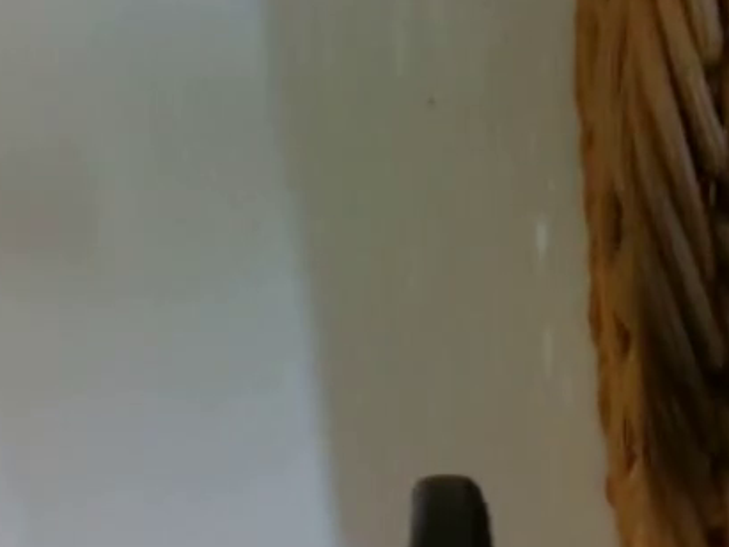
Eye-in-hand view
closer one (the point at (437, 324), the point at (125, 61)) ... point at (125, 61)
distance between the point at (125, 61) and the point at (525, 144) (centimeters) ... 7.0
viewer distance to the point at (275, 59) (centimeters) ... 17.6
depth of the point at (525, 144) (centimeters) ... 19.2
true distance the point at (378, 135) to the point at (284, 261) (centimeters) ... 2.7
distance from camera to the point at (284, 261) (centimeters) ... 18.7
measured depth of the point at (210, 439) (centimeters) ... 19.3
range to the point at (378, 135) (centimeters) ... 18.4
